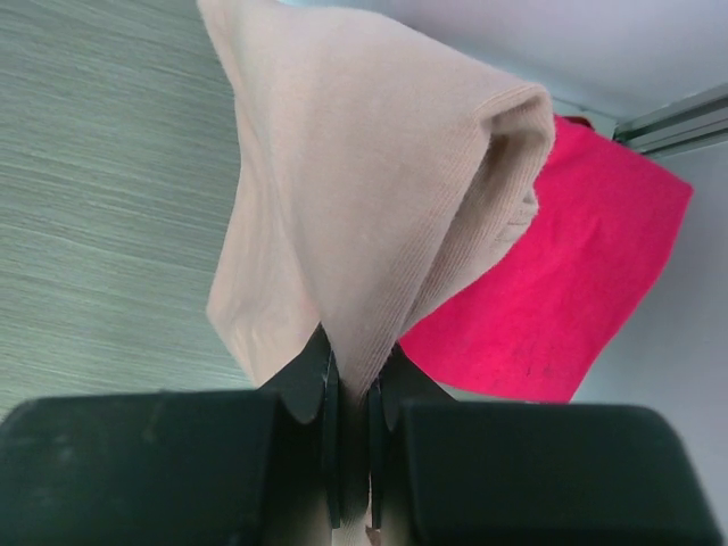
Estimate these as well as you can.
Operator: What's the as-the-crow-flies distance from the magenta shirt seen at (569, 284) to the pink shirt seen at (375, 205)?
Robot: 25.2cm
Operator: What distance separates the magenta shirt seen at (569, 284) from the camera?
Robot: 31.2cm
Operator: What's the distance from my viewpoint to the pink shirt seen at (375, 205)?
Robot: 10.4cm
Operator: How far does the camera sit from the surface at (55, 381)?
Robot: 33.1cm
Operator: Which sits closer to the camera, the surface at (557, 96) or the surface at (347, 365), in this frame?
Robot: the surface at (347, 365)
Operator: How far is the surface at (360, 184) from where the picture was taken?
Robot: 10.8cm
Operator: What distance is the surface at (439, 282) from the camera at?
Robot: 11.0cm
